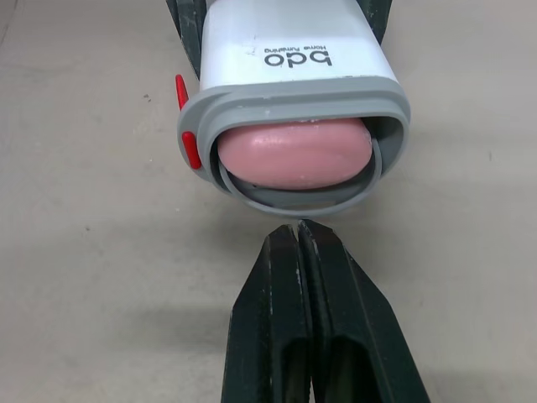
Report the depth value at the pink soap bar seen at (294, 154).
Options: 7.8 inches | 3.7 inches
3.7 inches
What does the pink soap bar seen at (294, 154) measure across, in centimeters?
2.0 centimeters
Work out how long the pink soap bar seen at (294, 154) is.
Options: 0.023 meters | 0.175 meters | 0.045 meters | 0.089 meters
0.045 meters
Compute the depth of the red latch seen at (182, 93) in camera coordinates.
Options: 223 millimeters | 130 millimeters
130 millimeters
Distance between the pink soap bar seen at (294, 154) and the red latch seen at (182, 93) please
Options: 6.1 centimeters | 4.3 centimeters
6.1 centimeters
